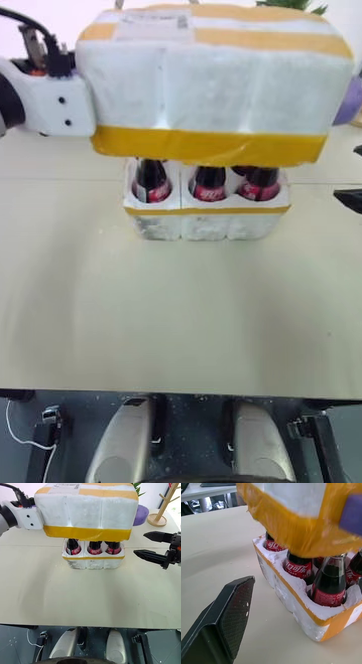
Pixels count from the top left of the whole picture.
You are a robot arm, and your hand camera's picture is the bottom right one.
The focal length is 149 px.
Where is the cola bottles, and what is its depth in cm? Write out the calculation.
Pixel: (329, 585)
Endpoints: (314, 579), (345, 579)
Apparent size = 345 - 314 = 31 px
Physical size ~ 4.3 cm
Depth = focal length * physical size / apparent size = 149 * 4.3 / 31 = 20.7 cm
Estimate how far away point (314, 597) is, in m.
0.23
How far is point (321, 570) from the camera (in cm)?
20.7
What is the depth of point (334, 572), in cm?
19.6
